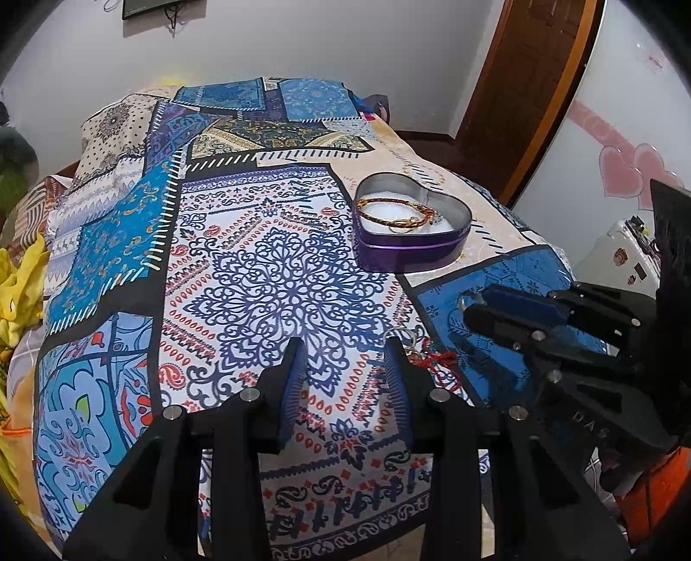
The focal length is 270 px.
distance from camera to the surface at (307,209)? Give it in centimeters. 25 cm
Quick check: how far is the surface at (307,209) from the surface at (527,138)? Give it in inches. 72 in
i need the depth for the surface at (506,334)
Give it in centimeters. 12 cm
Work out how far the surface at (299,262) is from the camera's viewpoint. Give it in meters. 0.20 m
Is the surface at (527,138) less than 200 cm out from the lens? Yes
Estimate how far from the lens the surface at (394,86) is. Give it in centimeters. 140 cm
